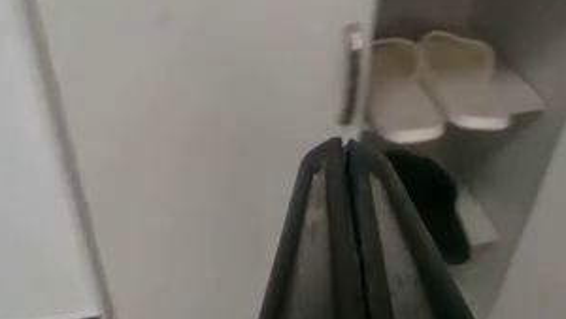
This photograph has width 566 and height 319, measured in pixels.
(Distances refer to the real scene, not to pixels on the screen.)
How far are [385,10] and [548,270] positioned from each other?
1.345 feet

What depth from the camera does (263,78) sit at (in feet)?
1.68

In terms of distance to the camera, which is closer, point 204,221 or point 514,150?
point 204,221

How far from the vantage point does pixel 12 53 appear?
758 millimetres

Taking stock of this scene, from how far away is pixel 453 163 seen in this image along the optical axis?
3.221 ft

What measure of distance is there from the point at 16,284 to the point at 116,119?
0.64m

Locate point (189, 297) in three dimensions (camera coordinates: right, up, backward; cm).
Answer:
(-10.1, -15.0, -65.9)

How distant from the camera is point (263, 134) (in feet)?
1.80

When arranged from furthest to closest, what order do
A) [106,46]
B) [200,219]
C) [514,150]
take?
[514,150]
[200,219]
[106,46]

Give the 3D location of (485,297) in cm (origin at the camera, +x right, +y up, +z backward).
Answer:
(30.7, -20.8, -90.7)

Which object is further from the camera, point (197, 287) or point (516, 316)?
point (516, 316)

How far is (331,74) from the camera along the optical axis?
53.0cm

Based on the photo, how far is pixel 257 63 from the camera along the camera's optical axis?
502 mm

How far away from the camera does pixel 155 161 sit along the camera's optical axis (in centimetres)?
53.3

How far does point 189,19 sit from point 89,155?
143 mm

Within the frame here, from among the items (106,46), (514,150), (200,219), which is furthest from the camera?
(514,150)

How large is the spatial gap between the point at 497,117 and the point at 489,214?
0.921 ft

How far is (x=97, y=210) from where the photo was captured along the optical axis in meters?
0.55

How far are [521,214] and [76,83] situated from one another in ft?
1.97

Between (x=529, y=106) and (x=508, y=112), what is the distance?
0.03 m

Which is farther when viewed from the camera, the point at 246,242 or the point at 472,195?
the point at 472,195

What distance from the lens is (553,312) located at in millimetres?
794

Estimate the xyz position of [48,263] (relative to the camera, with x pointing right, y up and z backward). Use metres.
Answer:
(-0.383, -0.169, -0.992)
